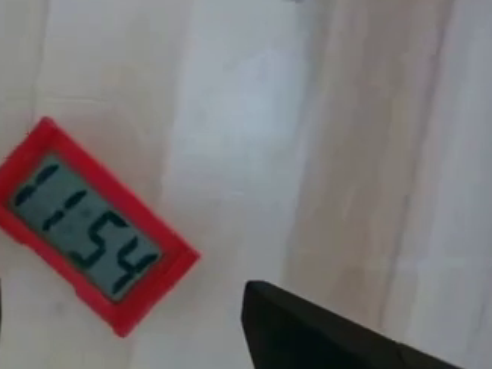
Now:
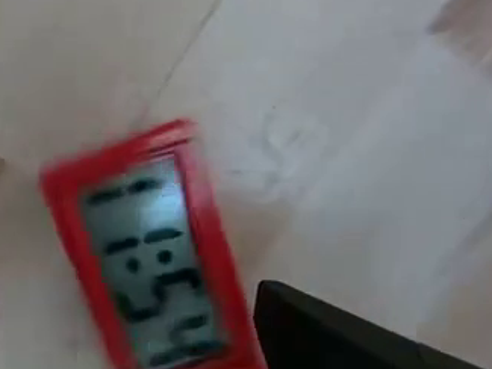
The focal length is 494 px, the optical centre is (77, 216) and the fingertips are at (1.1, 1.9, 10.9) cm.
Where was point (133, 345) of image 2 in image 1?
[97, 283]
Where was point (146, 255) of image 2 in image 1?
[73, 217]
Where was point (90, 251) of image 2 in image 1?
[34, 234]
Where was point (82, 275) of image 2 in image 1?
[39, 252]
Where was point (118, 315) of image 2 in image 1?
[77, 267]
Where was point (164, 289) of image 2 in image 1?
[97, 234]
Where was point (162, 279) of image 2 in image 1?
[92, 228]
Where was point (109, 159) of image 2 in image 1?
[12, 166]
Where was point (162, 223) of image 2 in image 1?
[71, 191]
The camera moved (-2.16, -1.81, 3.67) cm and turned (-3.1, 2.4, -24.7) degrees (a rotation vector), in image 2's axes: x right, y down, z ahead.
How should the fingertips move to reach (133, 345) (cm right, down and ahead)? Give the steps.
Match in image 1: (97, 283)
Lens distortion: small
Without the rotation = (97, 283) rotated by (3.1, -2.4, 24.7) degrees = (53, 255)
Shift in y = 255 - 345 = -90 px
Pixels from centre = 255 - 216 = 39 px
Depth = (focal length · move down - pixels from centre · move ahead) / shift = (494 · (-1.81) - 39 · 3.67) / (-90) = (-894.14 - 143.13) / (-90) = -1037.27 / (-90) = 11.5 cm
Right of the camera = (x - centre x) · depth / focal length = (133 - 77) · 11.5 / 494 = 1.3 cm
Down from the camera = (y - centre y) · depth / focal length = (345 - 216) · 11.5 / 494 = 3.0 cm
Offset = (right, down, depth) - fingertips = (1.3, 3.0, 11.5) - (1.1, 1.9, 10.9) = (0.2, 1.1, 0.6) cm
Is that point where the fingertips would close? maybe
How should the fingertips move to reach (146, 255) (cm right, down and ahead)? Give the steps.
Match in image 1: (73, 217)
Lens distortion: small
Without the rotation = (73, 217) rotated by (3.1, -2.4, 24.7) degrees = (59, 185)
Shift in x = 59 - 146 = -87 px
Pixels from centre = 59 - 77 = -18 px
Depth = (focal length · move right - pixels from centre · move ahead) / shift = (494 · (-2.16) - (-18) · 3.67) / (-87) = (-1067.04 - (-66.06)) / (-87) = -1000.98 / (-87) = 11.5 cm
Right of the camera = (x - centre x) · depth / focal length = (146 - 77) · 11.5 / 494 = 1.6 cm
Down from the camera = (y - centre y) · depth / focal length = (255 - 216) · 11.5 / 494 = 0.9 cm
Offset = (right, down, depth) - fingertips = (1.6, 0.9, 11.5) - (1.1, 1.9, 10.9) = (0.5, -1.0, 0.6) cm
Is that point where the fingertips would close? maybe
